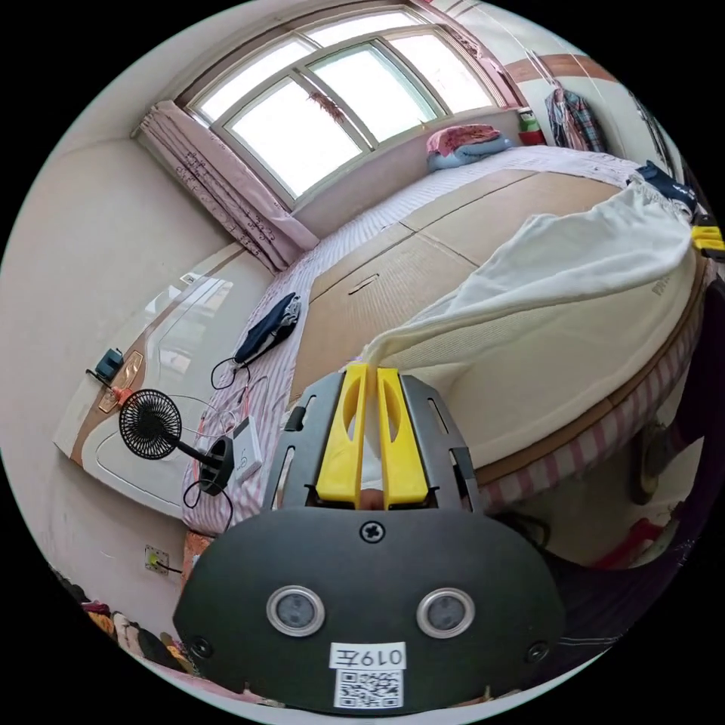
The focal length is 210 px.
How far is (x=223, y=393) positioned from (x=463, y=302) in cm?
128.6

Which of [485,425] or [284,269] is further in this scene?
[284,269]

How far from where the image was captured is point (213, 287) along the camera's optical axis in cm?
160.2

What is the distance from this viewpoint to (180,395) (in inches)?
39.71

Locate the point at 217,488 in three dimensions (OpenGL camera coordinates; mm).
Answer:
(-536, -433, -589)

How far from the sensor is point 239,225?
2.104m

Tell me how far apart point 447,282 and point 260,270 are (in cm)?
259.1

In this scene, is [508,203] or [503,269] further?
[508,203]

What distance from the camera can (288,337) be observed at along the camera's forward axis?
107.4cm

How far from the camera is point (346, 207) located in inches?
90.59

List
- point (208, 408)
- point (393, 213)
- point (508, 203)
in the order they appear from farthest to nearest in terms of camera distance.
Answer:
point (393, 213)
point (208, 408)
point (508, 203)

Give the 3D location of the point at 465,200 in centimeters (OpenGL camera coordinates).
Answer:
(52.4, 87.2, -82.4)

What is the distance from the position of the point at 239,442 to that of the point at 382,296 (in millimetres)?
745

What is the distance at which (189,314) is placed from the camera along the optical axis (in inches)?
50.43

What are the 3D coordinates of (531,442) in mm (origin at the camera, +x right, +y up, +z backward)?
(237, -104, -237)

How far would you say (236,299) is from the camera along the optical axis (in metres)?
1.793

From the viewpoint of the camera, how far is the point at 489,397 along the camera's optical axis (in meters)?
0.306

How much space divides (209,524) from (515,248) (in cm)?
136.2

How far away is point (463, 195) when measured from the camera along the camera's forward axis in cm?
88.1

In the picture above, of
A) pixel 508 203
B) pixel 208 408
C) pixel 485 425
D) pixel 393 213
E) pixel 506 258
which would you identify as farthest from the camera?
pixel 393 213

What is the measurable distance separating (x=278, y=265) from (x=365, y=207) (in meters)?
1.399

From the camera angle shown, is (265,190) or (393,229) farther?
(265,190)

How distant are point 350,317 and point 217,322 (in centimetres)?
139.1
